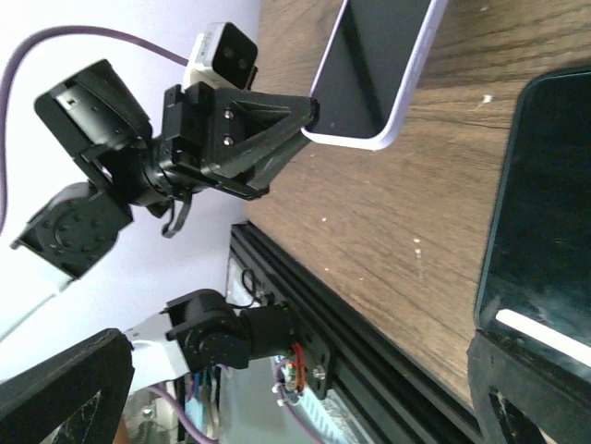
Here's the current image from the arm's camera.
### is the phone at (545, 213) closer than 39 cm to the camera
Yes

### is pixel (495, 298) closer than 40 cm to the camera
Yes

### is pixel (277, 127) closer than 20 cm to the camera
No

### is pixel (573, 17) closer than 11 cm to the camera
No

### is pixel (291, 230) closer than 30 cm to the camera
No

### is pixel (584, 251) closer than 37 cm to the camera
Yes

